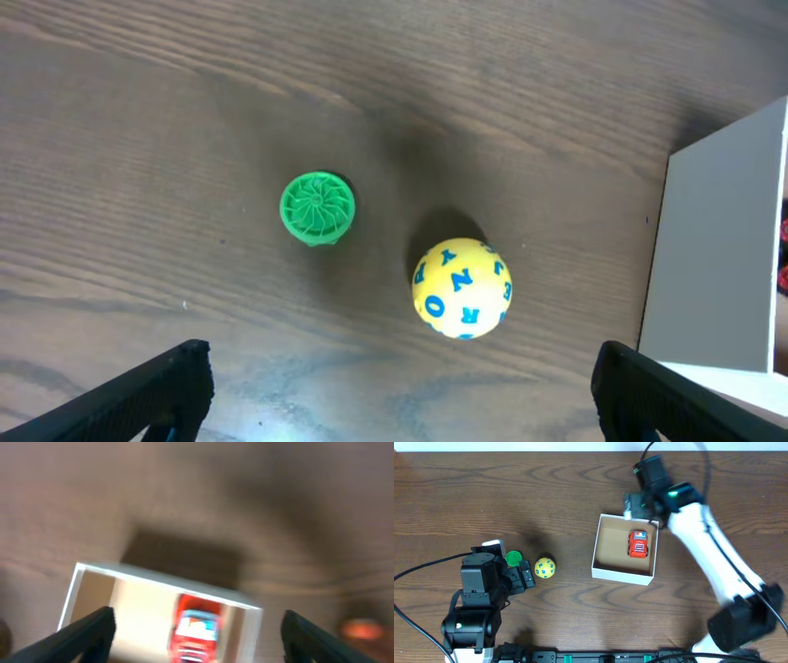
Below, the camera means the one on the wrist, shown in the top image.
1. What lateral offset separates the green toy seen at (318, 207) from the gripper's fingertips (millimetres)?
Best guess: 55 mm to the left.
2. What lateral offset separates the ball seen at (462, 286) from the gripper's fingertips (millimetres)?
Best guess: 39 mm to the right.
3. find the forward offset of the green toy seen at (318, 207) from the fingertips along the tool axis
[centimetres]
Something like 18.2 cm.
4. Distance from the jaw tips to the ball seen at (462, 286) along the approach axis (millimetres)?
Approx. 127 mm.
